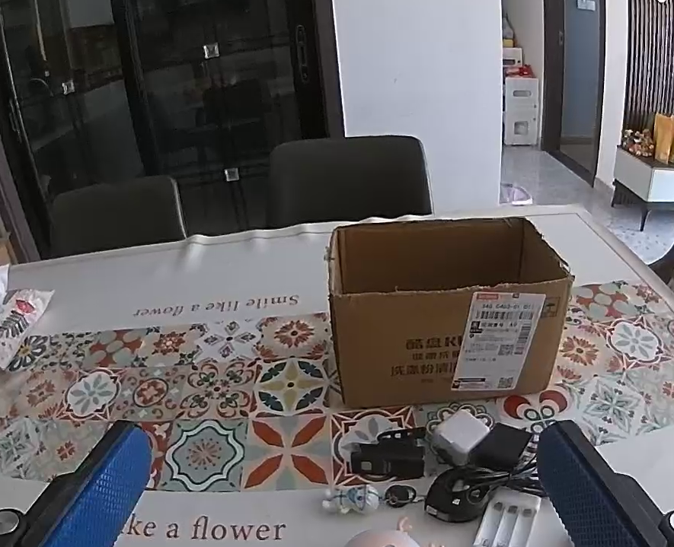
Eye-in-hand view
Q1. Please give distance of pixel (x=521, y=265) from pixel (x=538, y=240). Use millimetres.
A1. Roughly 71 millimetres.

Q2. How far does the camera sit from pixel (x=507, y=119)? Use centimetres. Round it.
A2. Depth: 366 centimetres.

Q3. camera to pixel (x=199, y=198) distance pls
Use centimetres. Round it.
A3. Estimated at 189 centimetres.

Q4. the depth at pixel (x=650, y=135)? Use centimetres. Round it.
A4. Close to 224 centimetres.

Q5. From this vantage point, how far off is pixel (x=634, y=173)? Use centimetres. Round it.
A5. It's roughly 229 centimetres from the lens.

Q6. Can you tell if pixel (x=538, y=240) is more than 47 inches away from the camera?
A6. nope

